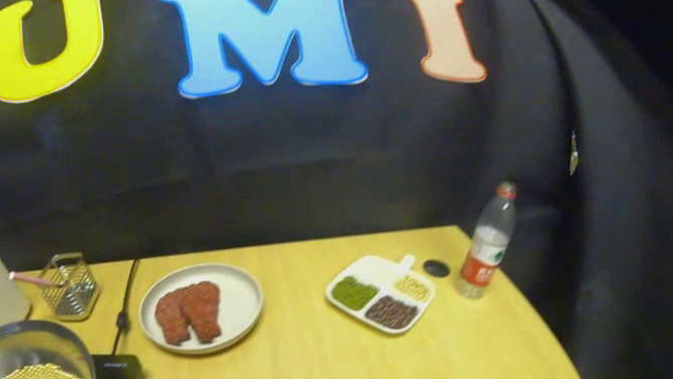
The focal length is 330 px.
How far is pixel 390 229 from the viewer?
2.456 ft

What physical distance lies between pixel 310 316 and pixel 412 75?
22.06 inches

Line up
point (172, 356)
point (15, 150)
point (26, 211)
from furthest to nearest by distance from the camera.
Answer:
1. point (26, 211)
2. point (15, 150)
3. point (172, 356)

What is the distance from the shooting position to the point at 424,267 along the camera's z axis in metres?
0.601

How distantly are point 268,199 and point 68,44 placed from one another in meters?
0.526

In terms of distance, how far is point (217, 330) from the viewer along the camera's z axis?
392mm

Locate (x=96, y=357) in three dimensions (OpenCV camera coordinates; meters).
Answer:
(-0.291, 0.231, 0.269)

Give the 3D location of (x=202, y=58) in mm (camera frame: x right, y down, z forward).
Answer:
(-205, -276, 500)

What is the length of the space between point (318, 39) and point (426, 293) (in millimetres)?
531

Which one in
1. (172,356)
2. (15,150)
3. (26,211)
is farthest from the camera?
(26,211)

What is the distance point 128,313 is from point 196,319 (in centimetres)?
14.2

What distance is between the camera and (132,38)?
17.36 inches

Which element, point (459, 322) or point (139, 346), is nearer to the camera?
point (139, 346)

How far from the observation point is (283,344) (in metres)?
0.400

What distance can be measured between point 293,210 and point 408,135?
1.006ft

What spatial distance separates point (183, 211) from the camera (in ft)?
1.934

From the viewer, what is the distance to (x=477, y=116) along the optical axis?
28.09 inches

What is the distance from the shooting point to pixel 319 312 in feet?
1.532

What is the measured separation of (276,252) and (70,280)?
399 mm

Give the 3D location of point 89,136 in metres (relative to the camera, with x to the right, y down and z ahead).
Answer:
(-0.434, -0.142, 0.472)

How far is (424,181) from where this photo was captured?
0.730 metres

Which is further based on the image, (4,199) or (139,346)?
(4,199)

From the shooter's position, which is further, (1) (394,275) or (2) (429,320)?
(1) (394,275)
